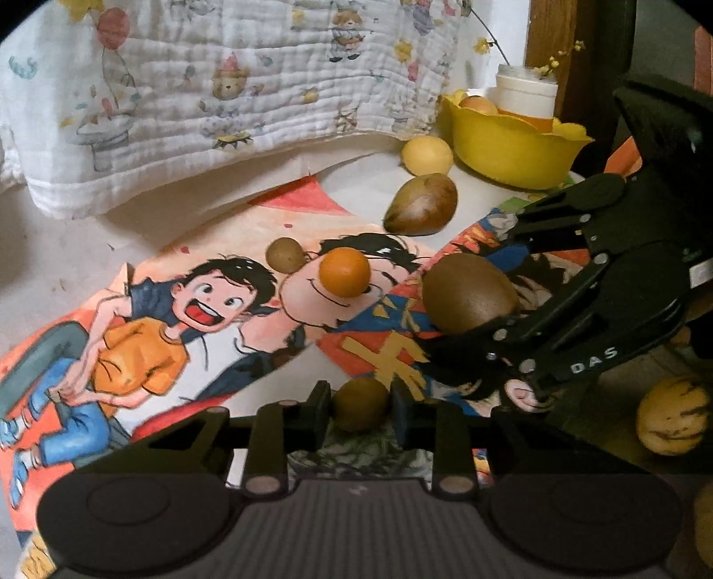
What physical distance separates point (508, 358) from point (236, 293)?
183 mm

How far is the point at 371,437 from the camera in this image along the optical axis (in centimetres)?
15.4

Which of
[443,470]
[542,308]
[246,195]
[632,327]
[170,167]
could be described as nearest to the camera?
[443,470]

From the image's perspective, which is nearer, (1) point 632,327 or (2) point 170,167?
(1) point 632,327

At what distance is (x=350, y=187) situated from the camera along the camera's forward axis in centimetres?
34.8

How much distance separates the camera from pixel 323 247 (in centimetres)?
26.9

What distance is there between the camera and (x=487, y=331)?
15.7 centimetres

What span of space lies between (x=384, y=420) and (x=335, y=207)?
0.730 feet

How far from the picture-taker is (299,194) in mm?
306

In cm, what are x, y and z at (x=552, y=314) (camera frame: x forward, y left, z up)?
(12.7, -8.5, -0.2)

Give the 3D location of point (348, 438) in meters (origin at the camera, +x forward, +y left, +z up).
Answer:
(0.153, 0.006, -0.064)

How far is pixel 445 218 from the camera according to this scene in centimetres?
27.4

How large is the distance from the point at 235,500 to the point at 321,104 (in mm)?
289

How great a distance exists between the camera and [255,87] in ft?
0.63

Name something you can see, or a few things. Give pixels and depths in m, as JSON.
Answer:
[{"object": "white jar", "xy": [525, 89], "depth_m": 0.292}, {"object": "printed blanket", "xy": [223, 98], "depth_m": 0.178}, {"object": "kiwi", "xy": [467, 294], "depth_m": 0.173}, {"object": "cartoon poster", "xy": [147, 356], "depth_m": 0.179}, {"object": "brown pear-shaped fruit", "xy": [420, 205], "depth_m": 0.260}, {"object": "small round brown fruit", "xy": [360, 403], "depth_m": 0.145}]

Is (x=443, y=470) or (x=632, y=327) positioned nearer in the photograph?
(x=443, y=470)

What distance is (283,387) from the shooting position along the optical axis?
6.76 inches

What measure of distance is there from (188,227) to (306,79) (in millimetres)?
157
